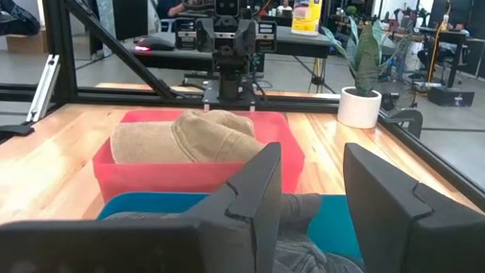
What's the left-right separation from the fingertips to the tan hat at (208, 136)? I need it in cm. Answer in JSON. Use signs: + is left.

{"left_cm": 10.3}

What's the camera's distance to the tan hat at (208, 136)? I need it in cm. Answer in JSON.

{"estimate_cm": 36.7}

